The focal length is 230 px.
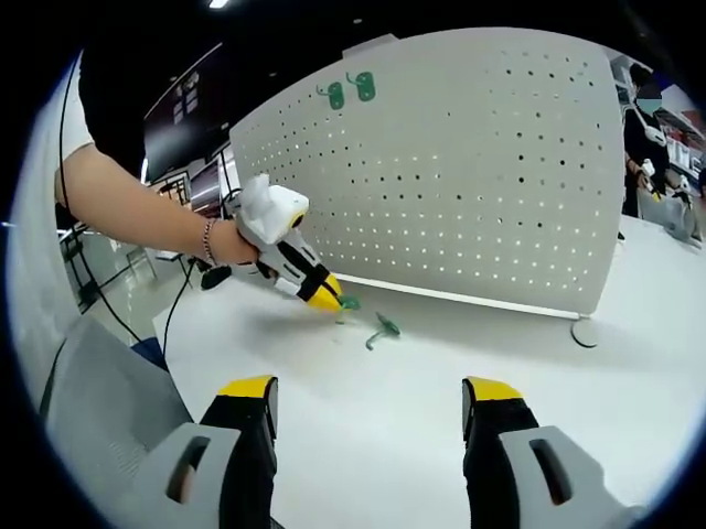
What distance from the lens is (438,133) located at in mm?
231

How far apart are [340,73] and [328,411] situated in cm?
42.5

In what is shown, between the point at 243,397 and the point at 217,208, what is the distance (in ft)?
2.73

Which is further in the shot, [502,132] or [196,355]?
[196,355]

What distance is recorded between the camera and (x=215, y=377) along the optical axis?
0.25 m

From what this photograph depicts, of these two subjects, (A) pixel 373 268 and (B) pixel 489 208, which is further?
(A) pixel 373 268

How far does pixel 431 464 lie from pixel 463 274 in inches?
9.54

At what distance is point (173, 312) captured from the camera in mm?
436

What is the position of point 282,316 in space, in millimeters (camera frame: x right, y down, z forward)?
(-139, 76, 366)

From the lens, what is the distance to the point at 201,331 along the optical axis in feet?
1.16

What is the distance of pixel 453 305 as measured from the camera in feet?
1.05

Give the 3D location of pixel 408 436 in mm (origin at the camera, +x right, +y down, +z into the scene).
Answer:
(38, 148, 168)

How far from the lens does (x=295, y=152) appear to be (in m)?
0.36

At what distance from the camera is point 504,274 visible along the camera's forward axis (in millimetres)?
270

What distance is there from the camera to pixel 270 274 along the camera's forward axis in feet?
0.92

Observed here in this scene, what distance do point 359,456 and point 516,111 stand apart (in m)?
0.37

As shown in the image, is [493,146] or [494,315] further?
[494,315]

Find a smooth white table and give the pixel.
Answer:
[381,424]
